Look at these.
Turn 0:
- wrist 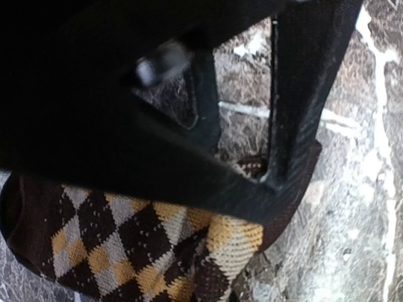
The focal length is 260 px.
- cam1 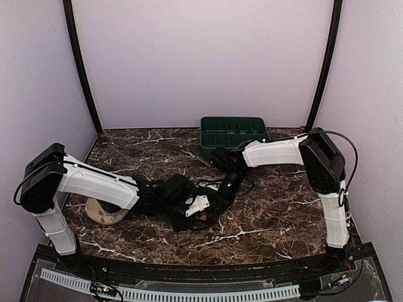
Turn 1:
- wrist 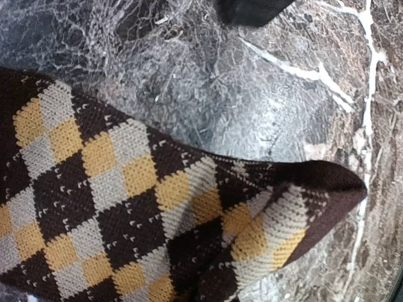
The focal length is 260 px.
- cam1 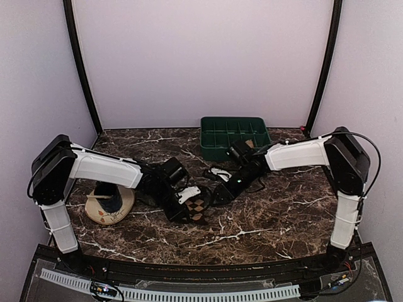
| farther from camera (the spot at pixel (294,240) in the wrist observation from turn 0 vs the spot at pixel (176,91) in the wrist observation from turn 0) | The spot at pixel (176,91) in the wrist observation from turn 0 |
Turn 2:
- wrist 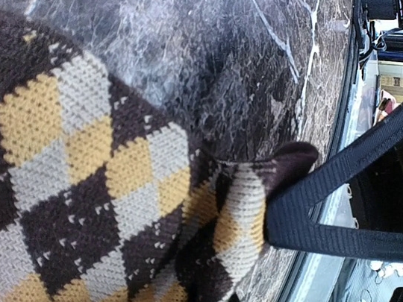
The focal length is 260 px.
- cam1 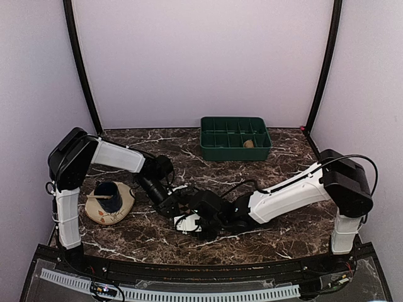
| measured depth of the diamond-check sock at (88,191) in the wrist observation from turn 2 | 0.05 m |
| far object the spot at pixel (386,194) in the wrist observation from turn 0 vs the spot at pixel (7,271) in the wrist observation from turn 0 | The spot at pixel (7,271) in the wrist observation from turn 0 |
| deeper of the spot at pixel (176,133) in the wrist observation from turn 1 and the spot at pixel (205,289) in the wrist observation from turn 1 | The spot at pixel (176,133) in the wrist observation from turn 1 |
